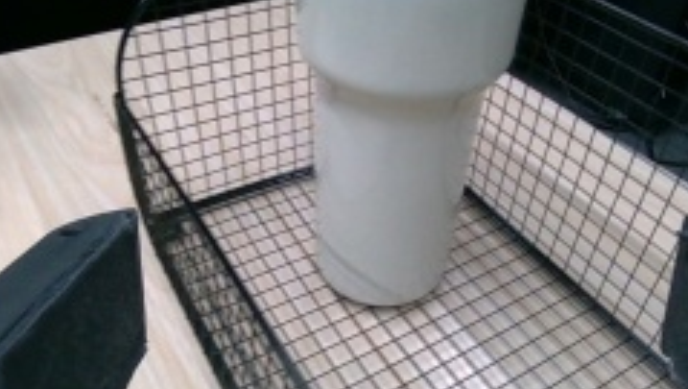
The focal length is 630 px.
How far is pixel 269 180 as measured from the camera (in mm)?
436

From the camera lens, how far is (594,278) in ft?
1.248

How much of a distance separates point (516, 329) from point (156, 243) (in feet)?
0.720

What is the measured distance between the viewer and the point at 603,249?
15.80 inches

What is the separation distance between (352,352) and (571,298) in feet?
0.447

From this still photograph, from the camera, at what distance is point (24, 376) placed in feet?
0.205

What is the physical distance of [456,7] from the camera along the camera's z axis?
23.0 centimetres

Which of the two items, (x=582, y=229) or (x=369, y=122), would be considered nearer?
(x=369, y=122)

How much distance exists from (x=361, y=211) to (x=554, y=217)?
0.177m

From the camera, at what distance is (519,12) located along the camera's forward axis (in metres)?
0.258

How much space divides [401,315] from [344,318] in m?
0.033

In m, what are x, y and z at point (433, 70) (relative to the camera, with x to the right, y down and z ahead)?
(0.035, -0.048, 0.244)

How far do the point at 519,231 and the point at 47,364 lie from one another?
37.6 centimetres

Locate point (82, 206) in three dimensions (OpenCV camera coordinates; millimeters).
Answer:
(-175, 8, 416)

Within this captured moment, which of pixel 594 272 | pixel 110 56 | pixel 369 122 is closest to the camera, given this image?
pixel 369 122

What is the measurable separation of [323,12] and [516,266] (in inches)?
8.56

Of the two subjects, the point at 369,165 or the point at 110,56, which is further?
the point at 110,56

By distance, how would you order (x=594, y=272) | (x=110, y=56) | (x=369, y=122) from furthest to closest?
(x=110, y=56) → (x=594, y=272) → (x=369, y=122)

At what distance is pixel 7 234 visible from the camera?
39.2cm

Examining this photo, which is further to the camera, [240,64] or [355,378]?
[240,64]

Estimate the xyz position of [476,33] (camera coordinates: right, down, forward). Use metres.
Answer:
(0.051, -0.062, 0.240)

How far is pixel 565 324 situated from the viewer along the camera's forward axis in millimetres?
353

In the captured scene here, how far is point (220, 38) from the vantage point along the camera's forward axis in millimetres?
621
